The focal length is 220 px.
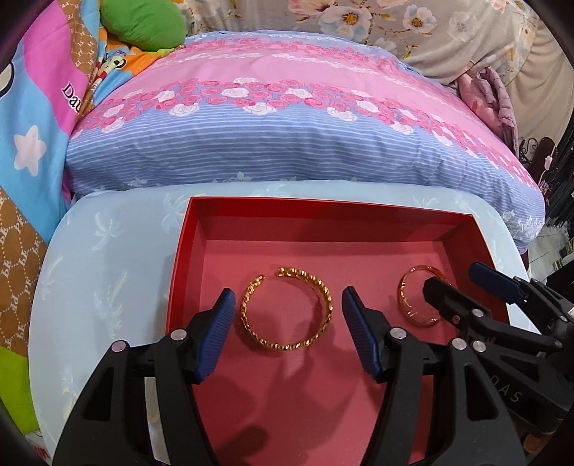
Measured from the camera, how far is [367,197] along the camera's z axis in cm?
21.5

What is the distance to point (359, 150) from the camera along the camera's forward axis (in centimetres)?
23.6

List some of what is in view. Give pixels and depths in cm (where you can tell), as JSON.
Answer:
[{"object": "braided gold bangle", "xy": [283, 346]}, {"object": "thin round gold bangle", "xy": [418, 321]}, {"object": "pale blue table", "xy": [107, 269], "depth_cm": 14.1}, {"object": "red tray", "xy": [323, 206], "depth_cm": 14.3}]

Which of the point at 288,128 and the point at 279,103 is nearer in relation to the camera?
the point at 288,128

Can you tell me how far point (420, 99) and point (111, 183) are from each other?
644 millimetres

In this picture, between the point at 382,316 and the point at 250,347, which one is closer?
the point at 382,316

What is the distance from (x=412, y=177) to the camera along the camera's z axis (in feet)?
0.862

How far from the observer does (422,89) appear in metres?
0.507

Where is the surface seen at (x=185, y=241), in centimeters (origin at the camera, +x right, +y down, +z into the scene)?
(-5.8, 0.5, 11.6)

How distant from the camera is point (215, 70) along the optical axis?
302 millimetres

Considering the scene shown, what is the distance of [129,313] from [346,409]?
0.551 feet

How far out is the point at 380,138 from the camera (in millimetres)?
236

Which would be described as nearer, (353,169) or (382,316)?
(382,316)

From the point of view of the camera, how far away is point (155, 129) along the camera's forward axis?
0.637ft

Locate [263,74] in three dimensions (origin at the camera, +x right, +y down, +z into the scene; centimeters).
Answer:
(-4.0, -26.8, 30.2)

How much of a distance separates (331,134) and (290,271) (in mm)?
161

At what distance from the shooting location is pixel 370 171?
254mm

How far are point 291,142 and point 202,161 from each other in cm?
10.0
